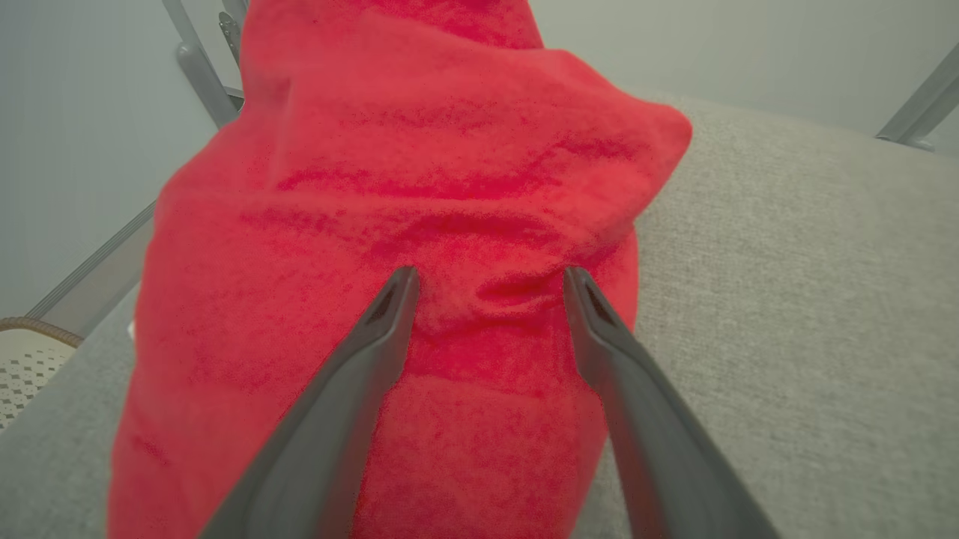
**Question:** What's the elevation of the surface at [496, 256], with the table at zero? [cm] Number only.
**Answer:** 3.3

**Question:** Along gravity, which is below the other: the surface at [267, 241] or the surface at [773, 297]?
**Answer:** surface at [773, 297]

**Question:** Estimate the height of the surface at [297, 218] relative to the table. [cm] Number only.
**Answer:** 3.6

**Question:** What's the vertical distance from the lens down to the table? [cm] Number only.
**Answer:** 12.1

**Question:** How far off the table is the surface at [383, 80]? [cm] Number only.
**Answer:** 6.2

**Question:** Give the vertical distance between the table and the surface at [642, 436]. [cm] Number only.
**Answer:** 5.4

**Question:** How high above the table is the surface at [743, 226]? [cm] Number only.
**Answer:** 0.0

